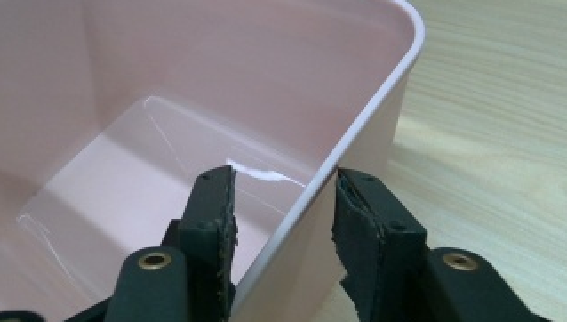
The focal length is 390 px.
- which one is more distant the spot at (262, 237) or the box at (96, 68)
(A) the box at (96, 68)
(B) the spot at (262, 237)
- (A) the box at (96, 68)
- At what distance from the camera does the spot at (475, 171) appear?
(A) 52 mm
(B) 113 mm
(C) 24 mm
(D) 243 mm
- (D) 243 mm
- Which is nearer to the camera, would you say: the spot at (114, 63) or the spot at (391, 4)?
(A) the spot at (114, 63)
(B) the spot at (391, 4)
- (B) the spot at (391, 4)
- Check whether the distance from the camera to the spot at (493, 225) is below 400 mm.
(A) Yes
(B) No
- (A) Yes
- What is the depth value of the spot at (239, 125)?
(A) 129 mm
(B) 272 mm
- (B) 272 mm
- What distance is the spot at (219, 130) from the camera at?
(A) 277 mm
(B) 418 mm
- (A) 277 mm
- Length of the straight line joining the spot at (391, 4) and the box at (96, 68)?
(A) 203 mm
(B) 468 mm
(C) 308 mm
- (A) 203 mm
